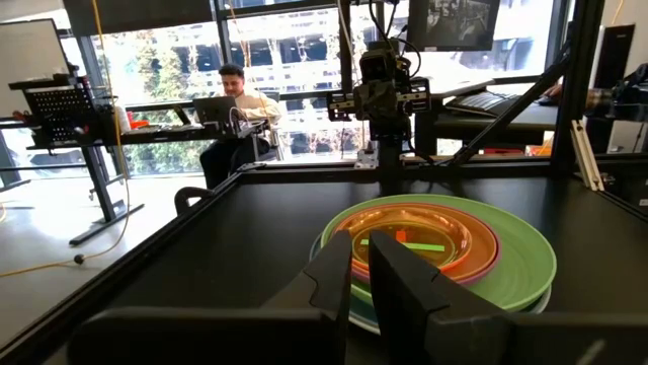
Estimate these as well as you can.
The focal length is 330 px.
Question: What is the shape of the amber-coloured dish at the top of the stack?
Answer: The amber-coloured dish is round.

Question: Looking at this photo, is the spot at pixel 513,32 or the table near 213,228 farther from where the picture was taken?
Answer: The spot at pixel 513,32.

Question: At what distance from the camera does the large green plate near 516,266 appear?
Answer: 36 cm.

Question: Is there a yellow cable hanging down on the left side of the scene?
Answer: Yes, there is.

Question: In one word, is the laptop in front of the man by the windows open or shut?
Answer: Open

